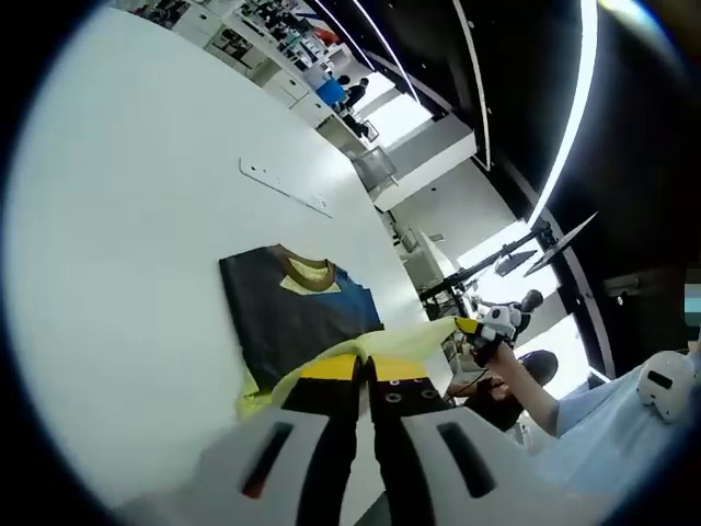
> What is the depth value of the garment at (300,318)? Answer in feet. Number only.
1.0
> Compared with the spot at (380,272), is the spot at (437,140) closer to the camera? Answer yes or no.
No.
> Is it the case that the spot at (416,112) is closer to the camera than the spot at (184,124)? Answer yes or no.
No.
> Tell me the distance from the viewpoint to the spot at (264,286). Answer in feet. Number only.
0.9
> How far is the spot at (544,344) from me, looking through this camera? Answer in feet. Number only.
10.9
